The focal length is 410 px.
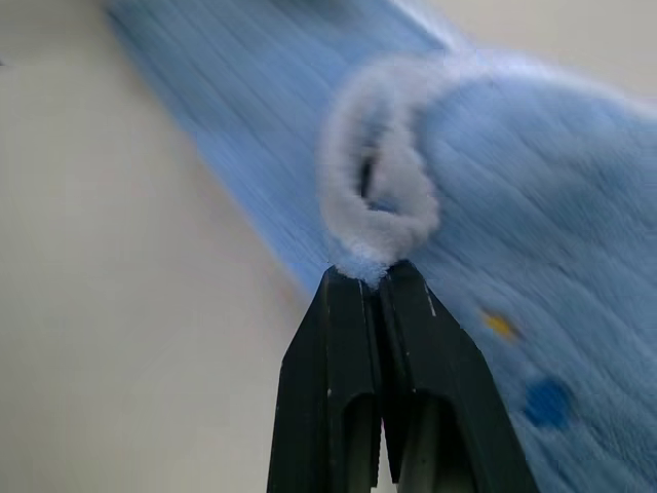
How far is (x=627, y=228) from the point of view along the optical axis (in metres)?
0.10

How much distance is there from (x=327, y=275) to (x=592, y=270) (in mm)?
64

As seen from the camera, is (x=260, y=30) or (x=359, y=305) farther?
(x=260, y=30)

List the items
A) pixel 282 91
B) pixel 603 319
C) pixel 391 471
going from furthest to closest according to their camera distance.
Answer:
pixel 282 91 → pixel 603 319 → pixel 391 471

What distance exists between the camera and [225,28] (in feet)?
0.57

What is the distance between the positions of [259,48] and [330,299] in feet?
0.44

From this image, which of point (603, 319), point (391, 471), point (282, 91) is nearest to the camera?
point (391, 471)

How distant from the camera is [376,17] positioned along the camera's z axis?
0.17 metres

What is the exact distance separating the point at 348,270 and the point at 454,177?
0.04 m

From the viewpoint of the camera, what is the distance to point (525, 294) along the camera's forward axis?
9.3 centimetres

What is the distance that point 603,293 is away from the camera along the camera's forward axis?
0.299ft

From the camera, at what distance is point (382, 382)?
0.07 metres

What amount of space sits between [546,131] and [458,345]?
0.237 ft

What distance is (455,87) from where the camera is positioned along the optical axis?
11.3 cm

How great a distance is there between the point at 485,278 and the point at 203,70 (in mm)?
140

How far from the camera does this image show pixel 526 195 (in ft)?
0.33

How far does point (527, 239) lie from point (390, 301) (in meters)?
0.05

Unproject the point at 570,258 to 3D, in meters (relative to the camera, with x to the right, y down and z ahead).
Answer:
(0.058, 0.003, 0.095)

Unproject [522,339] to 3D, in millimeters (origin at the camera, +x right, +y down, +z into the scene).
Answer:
(44, 21, 89)

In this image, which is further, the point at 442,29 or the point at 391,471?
the point at 442,29

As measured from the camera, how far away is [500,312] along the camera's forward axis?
0.09 metres

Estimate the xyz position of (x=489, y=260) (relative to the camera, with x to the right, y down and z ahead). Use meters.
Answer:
(0.039, 0.003, 0.096)

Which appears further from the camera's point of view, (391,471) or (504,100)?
(504,100)
